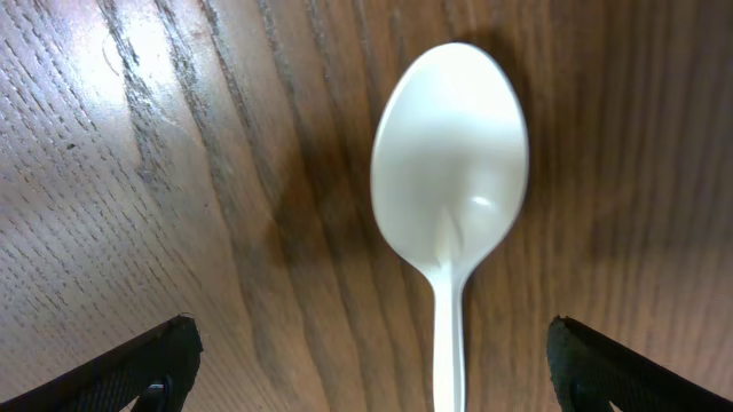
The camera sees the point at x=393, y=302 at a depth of 12.5 centimetres.
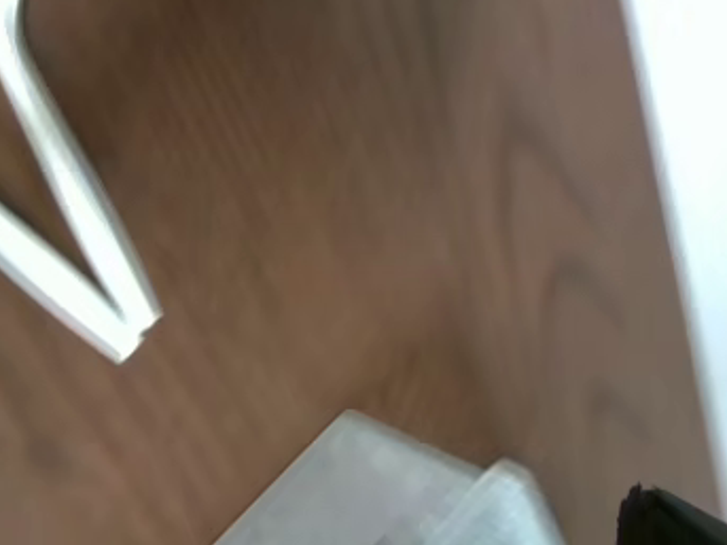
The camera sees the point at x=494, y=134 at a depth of 33.2 centimetres.
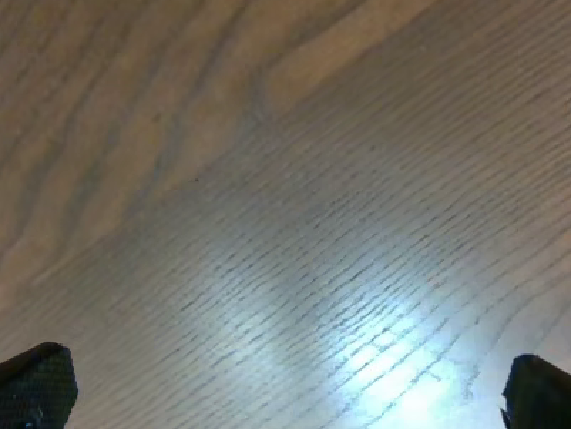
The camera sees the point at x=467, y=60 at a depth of 18.5 centimetres.
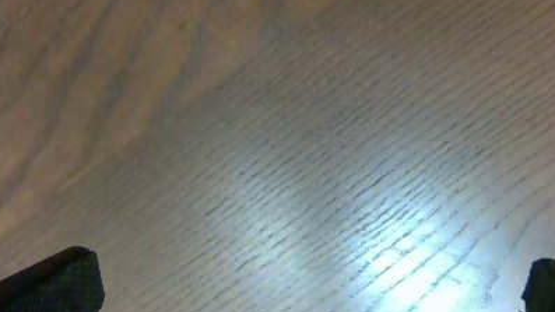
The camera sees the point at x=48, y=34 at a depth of 21.1 centimetres.
